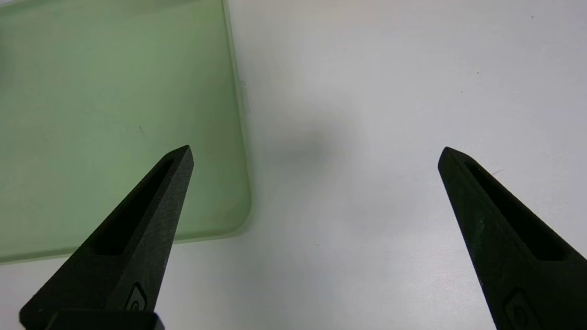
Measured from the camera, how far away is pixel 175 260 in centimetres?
30.8

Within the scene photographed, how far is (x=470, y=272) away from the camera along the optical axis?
26.7 cm

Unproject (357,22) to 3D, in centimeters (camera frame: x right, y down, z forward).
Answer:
(5.7, -12.7, 29.1)

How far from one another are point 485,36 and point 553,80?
0.064 metres

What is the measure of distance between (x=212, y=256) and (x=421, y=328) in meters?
0.195

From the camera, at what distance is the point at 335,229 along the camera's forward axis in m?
0.286

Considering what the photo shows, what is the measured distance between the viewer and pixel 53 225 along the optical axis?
328 mm

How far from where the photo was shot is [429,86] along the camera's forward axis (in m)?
0.280

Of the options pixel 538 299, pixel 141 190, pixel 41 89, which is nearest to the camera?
pixel 538 299

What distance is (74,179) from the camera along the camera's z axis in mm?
326

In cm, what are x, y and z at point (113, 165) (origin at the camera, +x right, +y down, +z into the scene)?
(-18.1, 0.0, 32.0)

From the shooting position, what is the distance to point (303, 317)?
0.941ft

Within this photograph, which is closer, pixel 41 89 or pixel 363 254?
pixel 363 254

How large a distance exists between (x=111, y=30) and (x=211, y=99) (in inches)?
5.18

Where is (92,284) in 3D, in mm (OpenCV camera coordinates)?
(-41, 24, 63)

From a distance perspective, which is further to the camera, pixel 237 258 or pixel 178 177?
pixel 237 258

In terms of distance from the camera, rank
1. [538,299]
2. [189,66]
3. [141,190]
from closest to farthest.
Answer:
[538,299], [141,190], [189,66]

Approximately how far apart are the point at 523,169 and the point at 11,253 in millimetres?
502

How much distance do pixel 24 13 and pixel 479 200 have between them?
45.5cm

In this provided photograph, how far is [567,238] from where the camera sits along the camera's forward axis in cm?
25.8

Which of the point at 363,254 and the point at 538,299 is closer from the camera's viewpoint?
the point at 538,299

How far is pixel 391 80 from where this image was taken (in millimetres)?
284

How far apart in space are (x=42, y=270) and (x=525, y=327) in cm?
41.4
